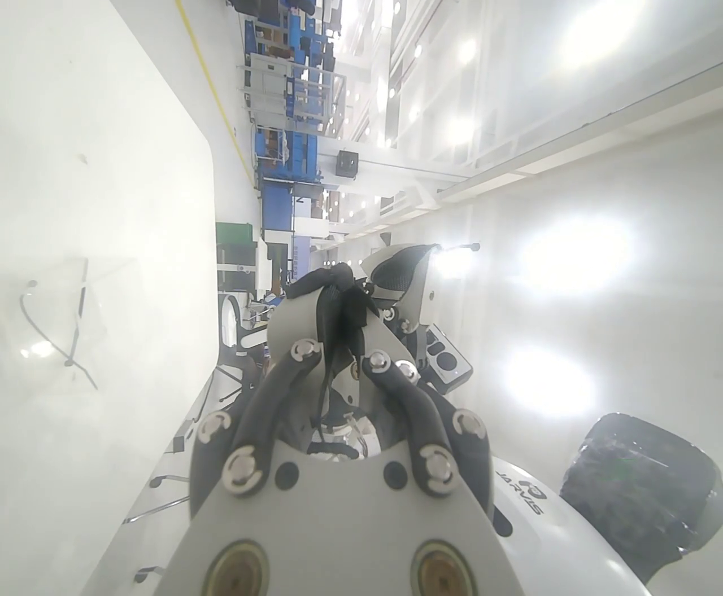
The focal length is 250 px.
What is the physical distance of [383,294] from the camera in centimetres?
15.7

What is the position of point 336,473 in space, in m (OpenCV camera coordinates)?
(-0.003, 0.045, 0.064)

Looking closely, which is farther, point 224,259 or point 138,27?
point 224,259

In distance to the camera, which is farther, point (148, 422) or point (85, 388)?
point (148, 422)

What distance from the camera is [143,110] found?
34.2cm

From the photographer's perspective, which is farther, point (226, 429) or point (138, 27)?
point (138, 27)

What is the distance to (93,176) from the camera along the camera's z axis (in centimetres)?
25.8

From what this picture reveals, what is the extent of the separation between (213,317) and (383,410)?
0.697 meters

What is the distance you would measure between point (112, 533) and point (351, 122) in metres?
7.060

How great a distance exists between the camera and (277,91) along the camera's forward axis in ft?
14.473

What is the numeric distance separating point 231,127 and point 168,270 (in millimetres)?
4098

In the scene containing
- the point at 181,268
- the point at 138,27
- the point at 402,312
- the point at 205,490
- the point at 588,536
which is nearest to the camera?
the point at 205,490

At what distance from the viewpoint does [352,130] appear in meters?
5.922

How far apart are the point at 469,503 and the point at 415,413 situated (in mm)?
22

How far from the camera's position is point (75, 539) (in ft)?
0.781

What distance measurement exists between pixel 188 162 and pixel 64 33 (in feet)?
0.926

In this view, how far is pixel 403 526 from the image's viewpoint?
0.055 metres

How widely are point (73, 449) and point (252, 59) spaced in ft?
18.758

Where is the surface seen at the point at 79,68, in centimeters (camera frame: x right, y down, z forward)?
(-25.3, -21.5, 23.8)

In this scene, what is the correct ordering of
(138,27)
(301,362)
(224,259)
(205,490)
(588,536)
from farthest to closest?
(224,259), (138,27), (588,536), (301,362), (205,490)

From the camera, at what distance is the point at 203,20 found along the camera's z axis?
240.8cm

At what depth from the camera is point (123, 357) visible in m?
0.305

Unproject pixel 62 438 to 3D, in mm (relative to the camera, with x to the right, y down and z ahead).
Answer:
(-253, 126, 223)
